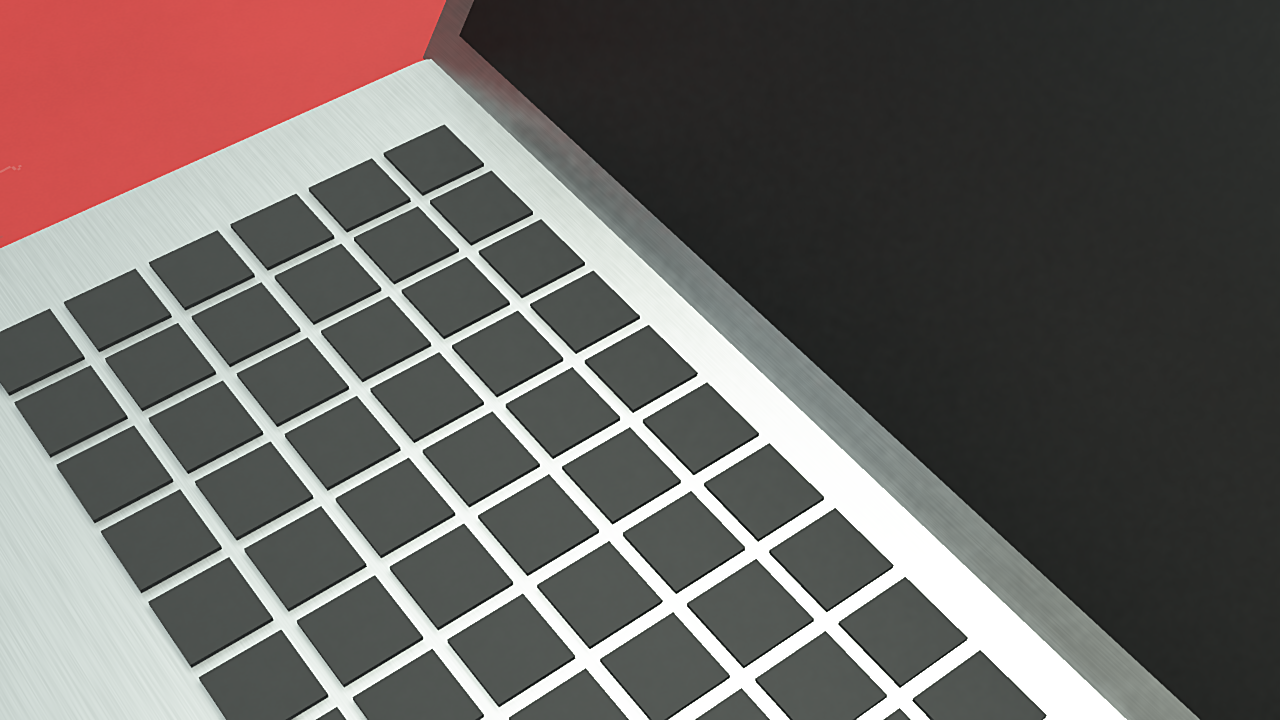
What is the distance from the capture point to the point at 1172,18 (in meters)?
0.279

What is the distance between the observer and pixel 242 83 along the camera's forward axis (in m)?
0.416

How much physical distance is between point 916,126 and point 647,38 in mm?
70

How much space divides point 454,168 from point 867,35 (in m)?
0.103

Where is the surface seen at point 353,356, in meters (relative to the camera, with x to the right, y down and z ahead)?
(-0.057, -0.001, 0.342)

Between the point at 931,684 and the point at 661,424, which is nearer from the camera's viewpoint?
the point at 931,684

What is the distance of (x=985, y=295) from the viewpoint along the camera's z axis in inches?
12.01

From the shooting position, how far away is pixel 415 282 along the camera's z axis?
1.170 feet

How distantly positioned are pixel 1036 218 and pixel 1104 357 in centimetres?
2.7

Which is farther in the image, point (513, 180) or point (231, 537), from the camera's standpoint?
point (513, 180)

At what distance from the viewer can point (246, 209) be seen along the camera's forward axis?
1.216 feet

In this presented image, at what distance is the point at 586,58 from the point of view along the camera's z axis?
369 millimetres

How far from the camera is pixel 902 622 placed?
30.2 centimetres

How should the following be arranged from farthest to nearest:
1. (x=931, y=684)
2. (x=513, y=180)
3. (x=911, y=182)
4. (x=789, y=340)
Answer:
(x=513, y=180), (x=789, y=340), (x=911, y=182), (x=931, y=684)

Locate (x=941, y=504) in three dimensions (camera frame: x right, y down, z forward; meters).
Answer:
(0.055, 0.026, 0.314)

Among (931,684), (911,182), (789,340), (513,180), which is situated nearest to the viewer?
(931,684)

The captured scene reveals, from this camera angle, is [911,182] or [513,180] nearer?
[911,182]

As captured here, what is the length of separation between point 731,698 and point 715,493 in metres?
0.043

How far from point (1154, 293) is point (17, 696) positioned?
20.2 cm

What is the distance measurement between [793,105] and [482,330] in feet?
0.251

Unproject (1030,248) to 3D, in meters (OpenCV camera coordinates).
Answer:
(0.068, -0.019, 0.299)

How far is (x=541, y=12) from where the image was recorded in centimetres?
37.8

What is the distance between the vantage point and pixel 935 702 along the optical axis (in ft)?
0.958
